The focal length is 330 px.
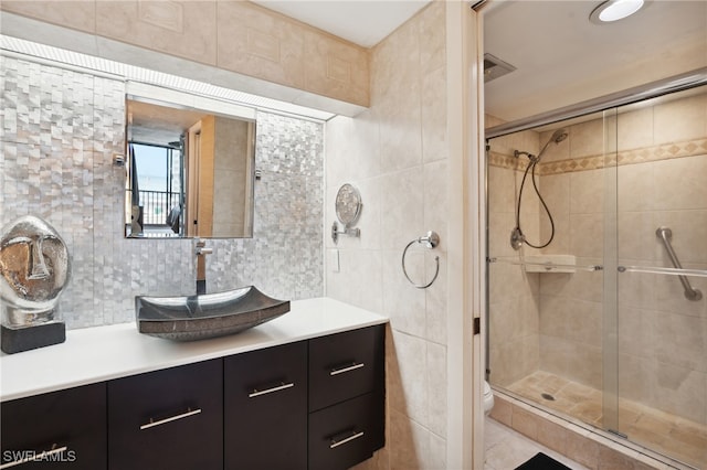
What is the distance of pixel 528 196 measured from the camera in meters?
2.74

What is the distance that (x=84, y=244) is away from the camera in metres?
1.44

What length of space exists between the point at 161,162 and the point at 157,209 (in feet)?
0.74

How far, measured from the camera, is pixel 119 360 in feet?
3.56

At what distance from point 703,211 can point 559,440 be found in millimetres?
1630

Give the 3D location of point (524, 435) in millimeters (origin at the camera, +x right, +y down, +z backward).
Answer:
(1093, 1284, -2100)

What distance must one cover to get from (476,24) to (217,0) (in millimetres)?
1019

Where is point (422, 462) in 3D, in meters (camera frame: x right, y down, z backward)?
(0.30, 0.98, -1.41)

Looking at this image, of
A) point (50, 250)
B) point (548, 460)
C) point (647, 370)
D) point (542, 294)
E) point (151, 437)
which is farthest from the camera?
point (542, 294)

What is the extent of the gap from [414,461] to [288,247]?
1263 millimetres

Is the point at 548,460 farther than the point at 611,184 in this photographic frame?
No

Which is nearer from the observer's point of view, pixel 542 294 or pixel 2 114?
pixel 2 114

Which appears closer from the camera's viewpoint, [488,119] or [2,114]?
[2,114]

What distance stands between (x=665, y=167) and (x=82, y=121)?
10.8ft

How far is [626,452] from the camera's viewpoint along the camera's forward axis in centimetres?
170

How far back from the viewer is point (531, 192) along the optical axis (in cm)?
275

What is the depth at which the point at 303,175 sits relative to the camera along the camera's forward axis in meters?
2.05

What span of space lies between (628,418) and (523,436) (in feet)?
2.31

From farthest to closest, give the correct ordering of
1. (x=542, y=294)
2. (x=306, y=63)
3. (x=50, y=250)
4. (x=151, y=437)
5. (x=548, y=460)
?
(x=542, y=294)
(x=548, y=460)
(x=306, y=63)
(x=50, y=250)
(x=151, y=437)

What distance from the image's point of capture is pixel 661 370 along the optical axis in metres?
2.20

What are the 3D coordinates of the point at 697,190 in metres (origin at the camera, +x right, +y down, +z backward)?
(2.10, -0.27, -2.00)

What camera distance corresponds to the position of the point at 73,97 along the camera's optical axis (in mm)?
1418

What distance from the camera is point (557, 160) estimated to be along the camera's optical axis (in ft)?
8.81
